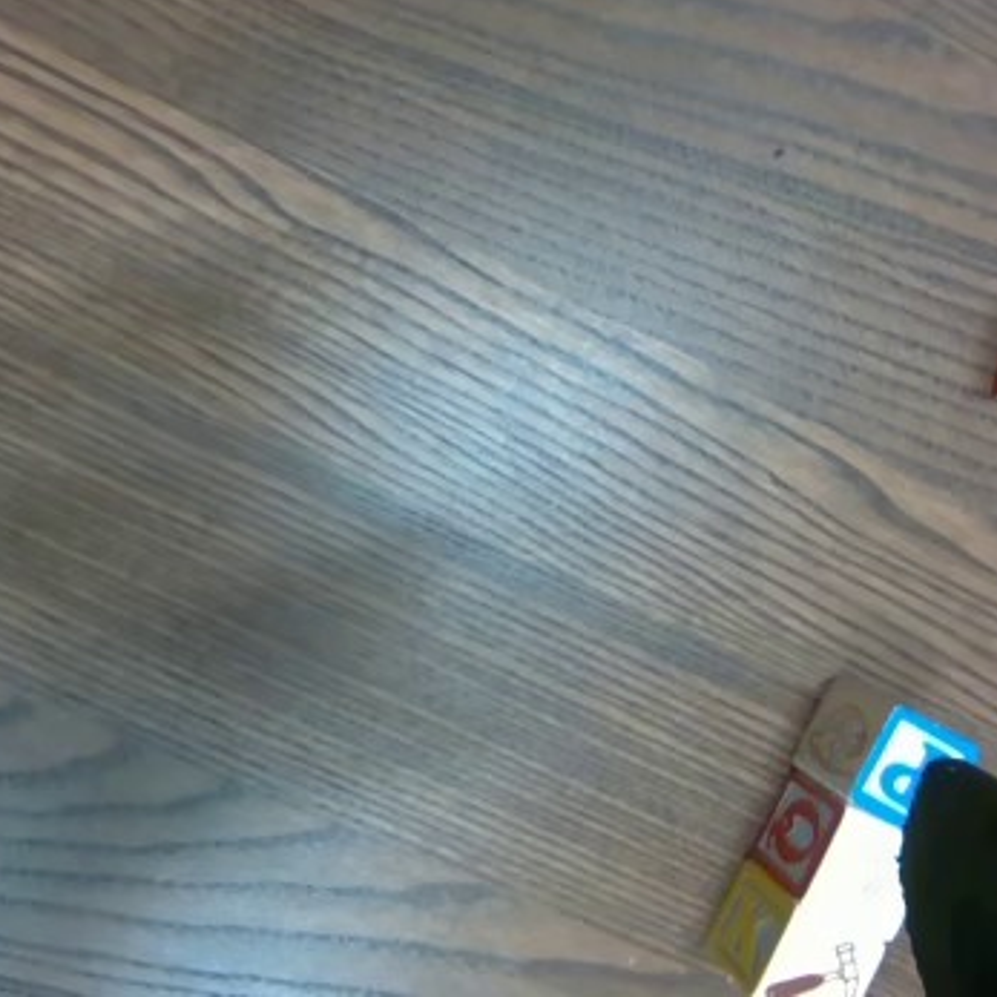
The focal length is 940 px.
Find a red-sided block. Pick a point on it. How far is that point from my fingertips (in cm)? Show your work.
Where the fingertips would meet: pixel (393, 813), depth ~ 9.5 cm
Red-sided block: pixel (805, 820), depth ~ 26.4 cm
Ahead = object depth - fingertip depth = 26.4 - 9.5 = 16.9 cm
Right of the fingertips ~ 11.6 cm
Down from the fingertips ~ 6.2 cm
Straight-line distance = sqrt(ahead**2 + right**2 + down**2) = sqrt(16.9**2 + 11.6**2 + 6.2**2) = 21.4 cm
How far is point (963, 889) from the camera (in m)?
0.079
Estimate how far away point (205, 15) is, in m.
0.249
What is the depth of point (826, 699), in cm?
28.0
